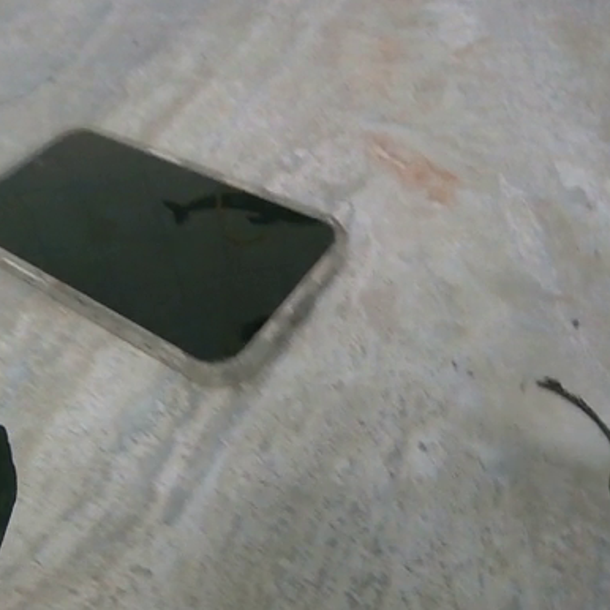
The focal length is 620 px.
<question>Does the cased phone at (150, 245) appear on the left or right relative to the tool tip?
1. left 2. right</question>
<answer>1.</answer>
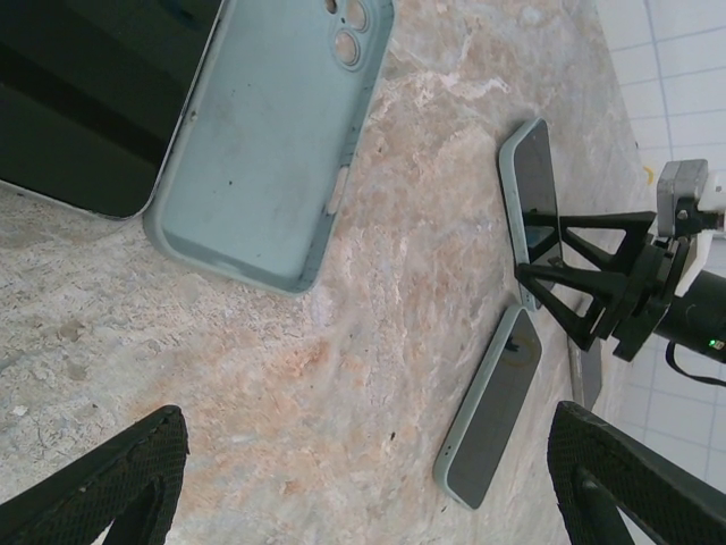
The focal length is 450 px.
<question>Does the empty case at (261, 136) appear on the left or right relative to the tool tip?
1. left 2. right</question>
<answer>1.</answer>
